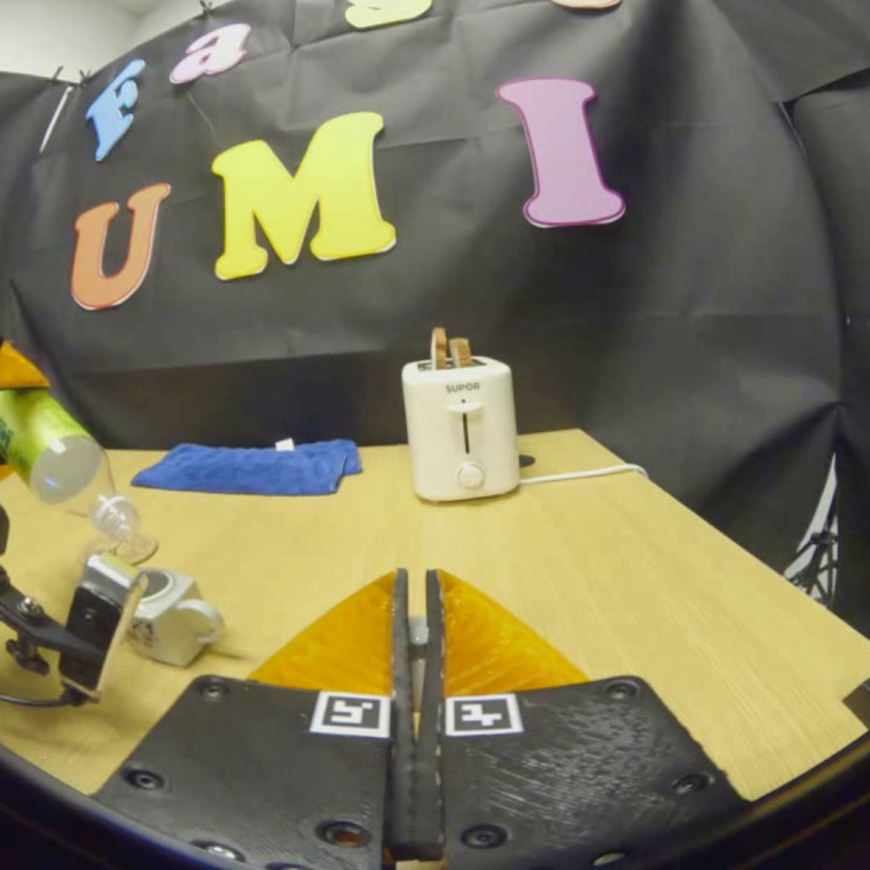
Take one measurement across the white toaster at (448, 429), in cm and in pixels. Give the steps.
Actual size ~ 12.2 cm
Edges: (408, 433), (515, 423)
Size in the image = sqrt((515 - 408)**2 + (433 - 423)**2) = 107 px
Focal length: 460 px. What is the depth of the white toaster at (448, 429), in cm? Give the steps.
Distance = focal length * actual size / size in the image = 460 * 12.2 / 107 = 52.4 cm
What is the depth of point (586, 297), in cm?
67.4
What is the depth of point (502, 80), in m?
0.604
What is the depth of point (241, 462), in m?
0.703
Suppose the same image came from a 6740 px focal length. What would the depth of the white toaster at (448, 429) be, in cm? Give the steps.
Distance = focal length * actual size / size in the image = 6740 * 12.2 / 107 = 768.5 cm
